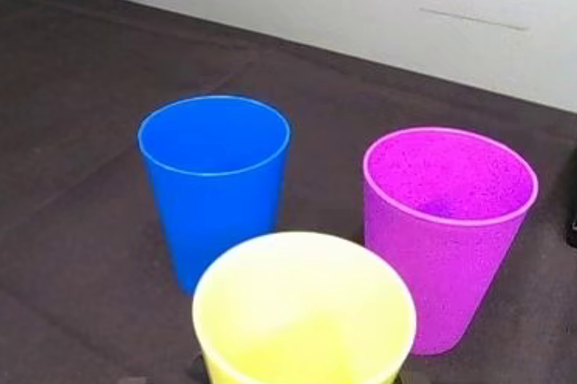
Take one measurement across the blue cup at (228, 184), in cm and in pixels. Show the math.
True span ≈ 5.6 cm
Opposite edges: (156, 205), (284, 168)
Span in pixels = √((284 - 156)² + (205 - 168)²) = 133 px
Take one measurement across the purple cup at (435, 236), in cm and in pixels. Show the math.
True span ≈ 5.5 cm
Opposite edges: (366, 200), (497, 269)
Span in pixels = √((497 - 366)² + (269 - 200)²) = 148 px
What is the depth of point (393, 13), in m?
0.739
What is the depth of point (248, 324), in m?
0.209
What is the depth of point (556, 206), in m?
0.341
